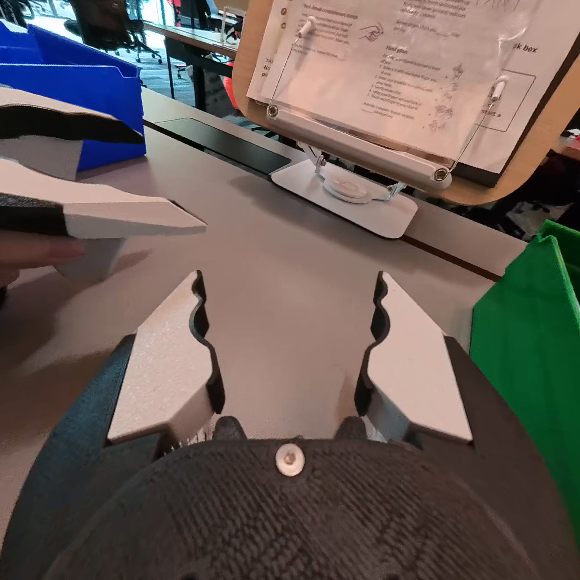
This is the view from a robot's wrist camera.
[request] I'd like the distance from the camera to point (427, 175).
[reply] 240 millimeters
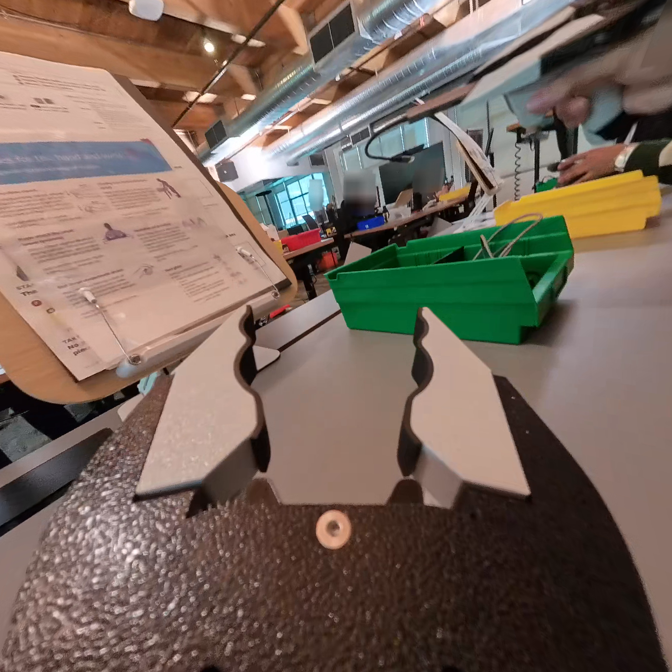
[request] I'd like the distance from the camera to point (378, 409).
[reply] 276 millimeters
